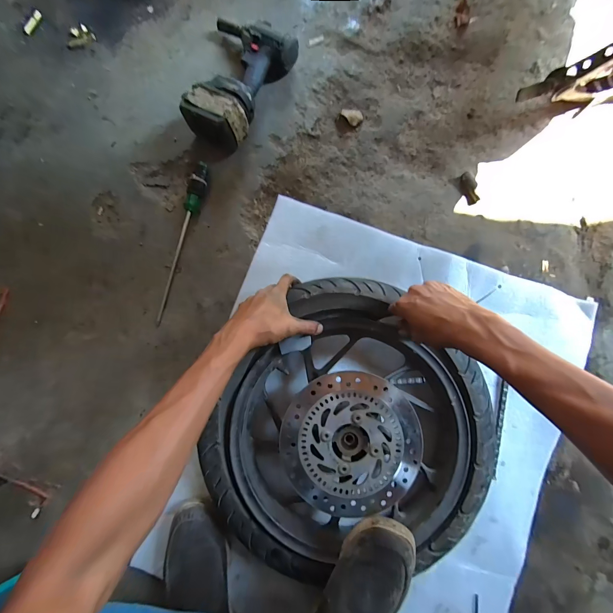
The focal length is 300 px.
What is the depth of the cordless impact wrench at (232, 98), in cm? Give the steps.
Edge pixels: (265, 23), (207, 141)
True size across the line of sight ≈ 27.2 cm
Size in pixels = √((265 − 207)² + (141 − 23)²) = 131 px
Distance = focal length × true size ÷ size in pixels = 300 × 27.2 ÷ 131 = 62.3 cm
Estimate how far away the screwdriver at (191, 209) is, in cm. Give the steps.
Edge pixels: (199, 162), (159, 325)
True size across the line of sight ≈ 33.8 cm
Size in pixels = √((199 − 159)² + (325 − 162)²) = 168 px
Distance = focal length × true size ÷ size in pixels = 300 × 33.8 ÷ 168 = 60.4 cm
